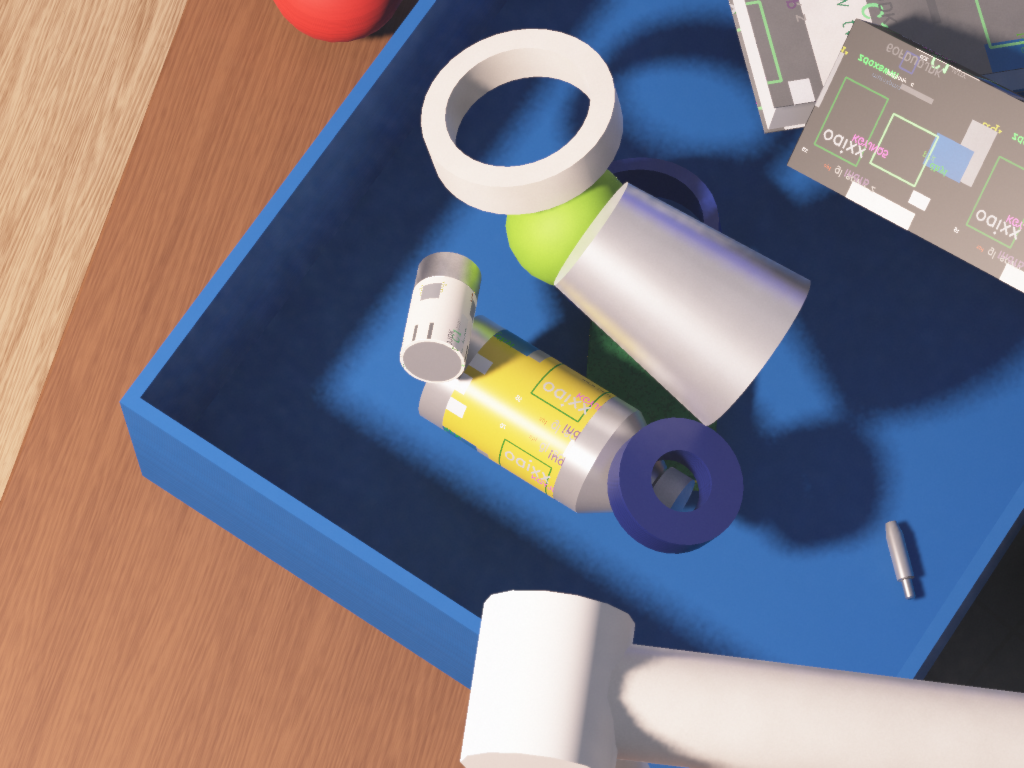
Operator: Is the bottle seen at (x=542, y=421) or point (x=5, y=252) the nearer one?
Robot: bottle seen at (x=542, y=421)
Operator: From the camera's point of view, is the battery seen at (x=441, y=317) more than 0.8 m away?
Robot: Yes
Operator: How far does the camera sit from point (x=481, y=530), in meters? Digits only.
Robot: 1.81
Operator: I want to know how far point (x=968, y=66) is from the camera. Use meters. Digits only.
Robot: 1.78
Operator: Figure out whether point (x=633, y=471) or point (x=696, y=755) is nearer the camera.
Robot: point (x=696, y=755)
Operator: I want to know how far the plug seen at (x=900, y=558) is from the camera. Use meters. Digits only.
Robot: 1.80
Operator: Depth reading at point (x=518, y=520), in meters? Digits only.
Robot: 1.81
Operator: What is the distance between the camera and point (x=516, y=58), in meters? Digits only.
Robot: 1.79
